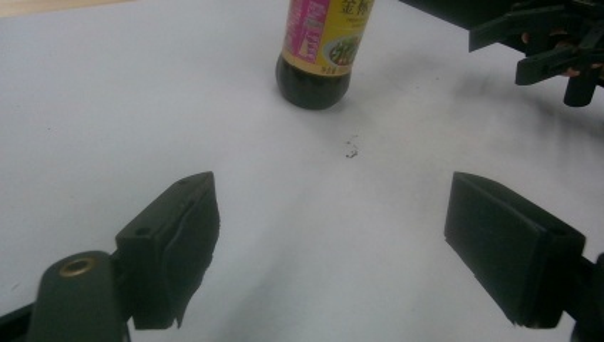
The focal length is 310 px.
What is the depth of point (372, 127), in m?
0.271
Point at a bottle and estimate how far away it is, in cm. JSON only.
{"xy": [325, 22], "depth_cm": 21.4}
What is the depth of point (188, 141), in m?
0.215
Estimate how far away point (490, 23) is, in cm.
32.6
